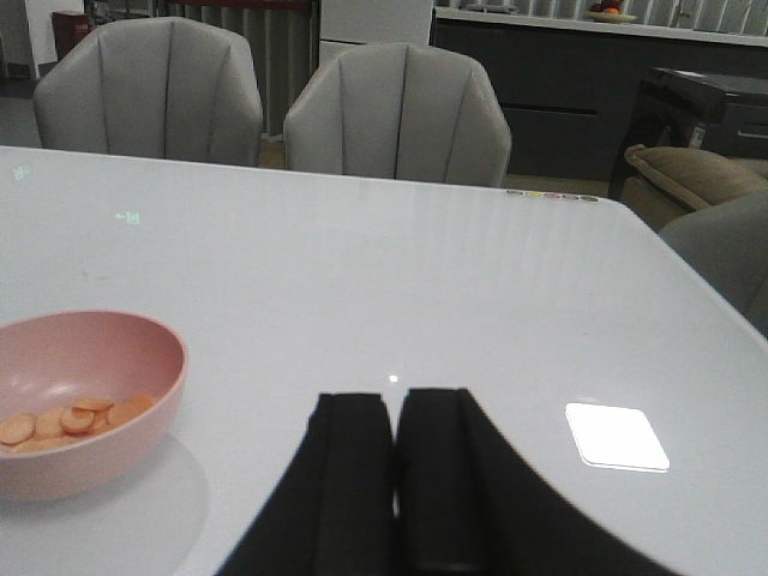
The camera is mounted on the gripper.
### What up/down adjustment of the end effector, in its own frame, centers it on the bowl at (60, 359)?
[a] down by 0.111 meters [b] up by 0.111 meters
a

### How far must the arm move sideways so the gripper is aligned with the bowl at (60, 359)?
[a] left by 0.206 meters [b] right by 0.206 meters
a

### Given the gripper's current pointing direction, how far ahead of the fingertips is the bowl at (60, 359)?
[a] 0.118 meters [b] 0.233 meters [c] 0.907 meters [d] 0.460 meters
b

